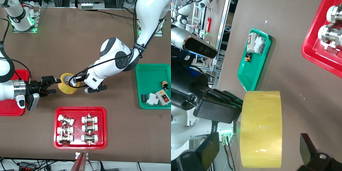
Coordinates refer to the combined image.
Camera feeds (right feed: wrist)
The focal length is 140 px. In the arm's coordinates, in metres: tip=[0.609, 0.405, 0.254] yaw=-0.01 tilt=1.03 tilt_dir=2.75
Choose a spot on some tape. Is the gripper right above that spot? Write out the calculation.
Tape: pixel (261, 128)
Going straight down, the gripper lands at: (261, 136)
Offset right in the image ≈ 0.002 m
Offset up in the image ≈ 0.009 m
Image right, in the arm's axes = (cos(yaw), sin(yaw)) = (cos(-0.01), sin(-0.01)) = (1.000, -0.010)
Image up, in the arm's axes = (-sin(yaw), cos(yaw)) = (0.010, 1.000)
Move = offset right · image right + offset up · image up = 0.002 · (1.000, -0.010) + 0.009 · (0.010, 1.000) = (0.002, 0.009) m
Target = tip + move = (0.609, 0.405) + (0.002, 0.009) = (0.611, 0.414) m
Length of the move = √(0.002² + 0.009²) = 0.009 m
Lined up (within 0.02 m)? 0.009 < 0.02, so yes
